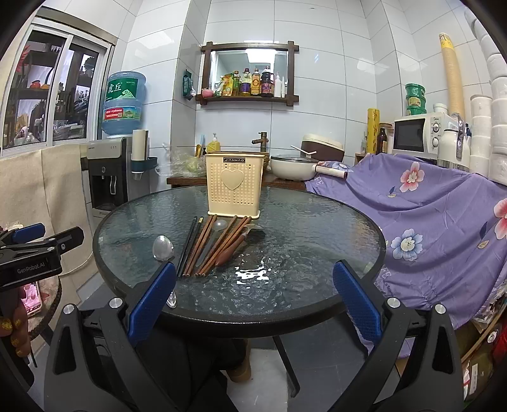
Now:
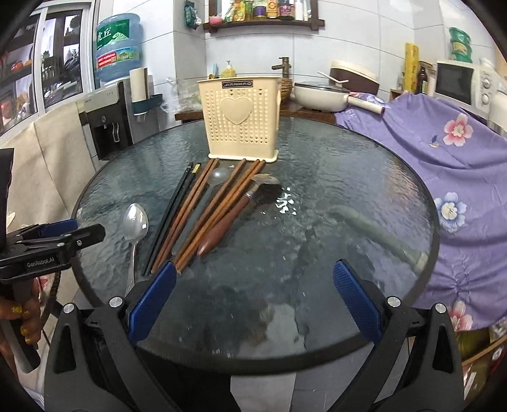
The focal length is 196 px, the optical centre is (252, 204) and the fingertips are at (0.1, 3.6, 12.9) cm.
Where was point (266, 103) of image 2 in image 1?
[254, 175]
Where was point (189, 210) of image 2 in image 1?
[202, 244]
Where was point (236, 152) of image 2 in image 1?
[229, 211]
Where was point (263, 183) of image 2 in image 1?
[253, 228]
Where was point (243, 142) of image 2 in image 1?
[235, 203]
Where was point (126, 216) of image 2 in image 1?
[158, 241]
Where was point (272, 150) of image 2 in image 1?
[256, 210]
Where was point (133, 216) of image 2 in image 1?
[164, 243]
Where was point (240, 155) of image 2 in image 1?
[232, 213]
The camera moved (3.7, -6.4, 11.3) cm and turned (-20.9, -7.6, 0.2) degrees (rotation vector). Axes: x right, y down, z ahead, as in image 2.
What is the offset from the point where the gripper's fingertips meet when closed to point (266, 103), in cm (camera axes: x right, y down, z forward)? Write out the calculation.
Same point in image 1: (254, 175)
Lens distortion: too large to triangulate
Estimated depth ≈ 28.5 cm
Right of the camera ≈ 2.3 cm
Down from the camera ≈ -16.3 cm
From the fingertips = (right, down, depth) - fingertips = (2.3, -16.3, 28.5) - (0.1, 3.6, 12.9) = (2.2, -19.9, 15.6) cm
Between the fingers? no
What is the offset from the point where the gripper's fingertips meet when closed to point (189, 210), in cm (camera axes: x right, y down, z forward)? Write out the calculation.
Same point in image 1: (202, 244)
Lens distortion: small
Corrected for the turn = (202, 244) rotated by (20.9, 7.6, -0.2) degrees = (229, 172)
Shift in x = 229 - 189 = 40 px
Pixels from centre = 229 - 252 = -23 px
Depth = (focal length × move right - pixels from centre × move ahead) / shift = (196 × 3.7 - (-23) × 11.3) / 40 = (725.2 - (-259.9)) / 40 = 985.1 / 40 = 24.6 cm
Right of the camera ≈ -8.4 cm
Down from the camera ≈ 0.8 cm
From the fingertips = (right, down, depth) - fingertips = (-8.4, 0.8, 24.6) - (0.1, 3.6, 12.9) = (-8.5, -2.8, 11.7) cm
Between the fingers? no
